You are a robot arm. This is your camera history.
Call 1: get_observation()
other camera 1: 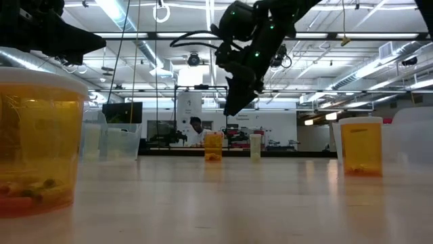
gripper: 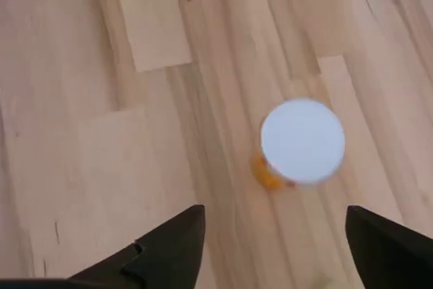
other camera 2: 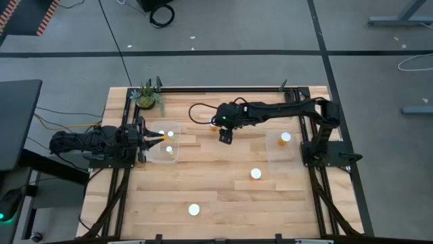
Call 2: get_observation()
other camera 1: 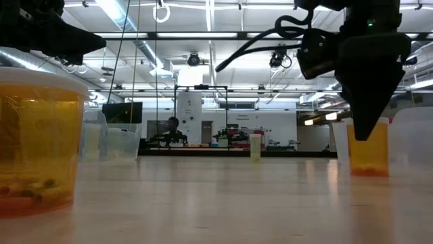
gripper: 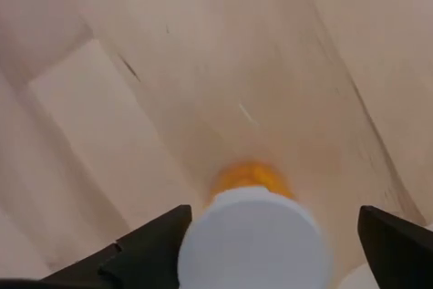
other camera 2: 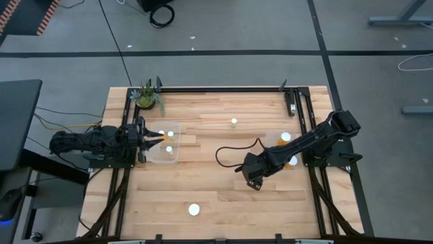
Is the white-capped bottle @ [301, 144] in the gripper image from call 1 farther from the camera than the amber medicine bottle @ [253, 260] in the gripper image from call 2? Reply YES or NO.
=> YES
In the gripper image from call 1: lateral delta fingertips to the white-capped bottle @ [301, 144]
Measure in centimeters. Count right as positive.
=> 1.5
